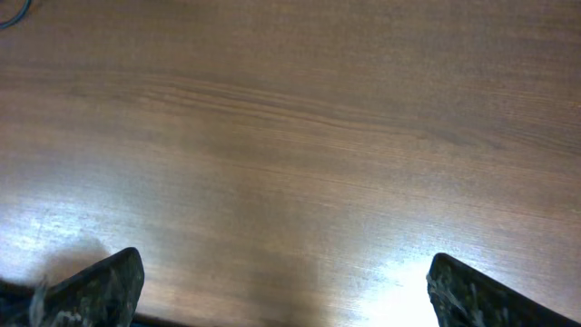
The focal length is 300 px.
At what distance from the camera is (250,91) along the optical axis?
0.393m

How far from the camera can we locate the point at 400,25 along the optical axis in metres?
0.363

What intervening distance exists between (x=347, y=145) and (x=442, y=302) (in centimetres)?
30.2

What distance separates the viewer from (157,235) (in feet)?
1.401

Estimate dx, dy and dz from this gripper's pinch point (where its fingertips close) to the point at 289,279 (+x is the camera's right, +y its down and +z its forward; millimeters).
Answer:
(2, 127, 311)

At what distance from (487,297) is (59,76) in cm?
54.8

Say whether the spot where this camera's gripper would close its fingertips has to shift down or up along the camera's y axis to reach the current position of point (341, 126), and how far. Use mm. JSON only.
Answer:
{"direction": "up", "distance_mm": 81}

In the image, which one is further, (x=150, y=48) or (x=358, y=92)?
(x=150, y=48)

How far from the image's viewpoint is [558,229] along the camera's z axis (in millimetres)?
357

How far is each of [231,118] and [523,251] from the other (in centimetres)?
40.9

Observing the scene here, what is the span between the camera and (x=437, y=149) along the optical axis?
368 millimetres

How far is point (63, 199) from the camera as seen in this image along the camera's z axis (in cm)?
44.2

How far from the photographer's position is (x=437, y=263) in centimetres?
9.2

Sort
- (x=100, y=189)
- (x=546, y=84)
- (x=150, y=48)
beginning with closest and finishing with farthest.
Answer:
1. (x=546, y=84)
2. (x=150, y=48)
3. (x=100, y=189)

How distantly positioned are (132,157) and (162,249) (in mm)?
140

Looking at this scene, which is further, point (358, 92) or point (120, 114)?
point (120, 114)

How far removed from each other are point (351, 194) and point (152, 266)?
0.307m

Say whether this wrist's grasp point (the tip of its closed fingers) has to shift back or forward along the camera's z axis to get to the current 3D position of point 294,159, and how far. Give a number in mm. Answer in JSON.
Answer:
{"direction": "forward", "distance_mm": 298}

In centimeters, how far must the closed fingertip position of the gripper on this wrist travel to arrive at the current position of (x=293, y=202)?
30.3

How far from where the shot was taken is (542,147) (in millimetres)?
352

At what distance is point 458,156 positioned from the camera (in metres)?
0.366

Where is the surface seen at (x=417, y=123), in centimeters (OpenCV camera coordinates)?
(16.2, -4.9, 36.9)

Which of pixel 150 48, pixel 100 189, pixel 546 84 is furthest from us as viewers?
pixel 100 189

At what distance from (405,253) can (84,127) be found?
1.589 feet

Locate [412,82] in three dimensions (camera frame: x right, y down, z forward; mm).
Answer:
(155, -100, 366)

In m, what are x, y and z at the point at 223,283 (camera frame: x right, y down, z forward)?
(-0.092, 0.174, 0.419)
